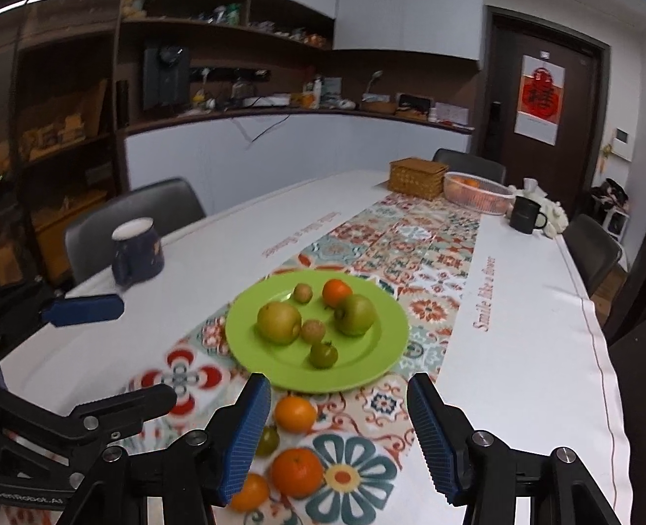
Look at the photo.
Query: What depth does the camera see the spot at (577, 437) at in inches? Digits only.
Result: 8.2
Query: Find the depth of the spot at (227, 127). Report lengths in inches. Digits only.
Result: 48.6
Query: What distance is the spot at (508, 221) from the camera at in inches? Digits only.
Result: 33.1
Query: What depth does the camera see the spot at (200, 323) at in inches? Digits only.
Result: 14.7
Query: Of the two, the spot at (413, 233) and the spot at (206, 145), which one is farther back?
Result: spot at (206, 145)
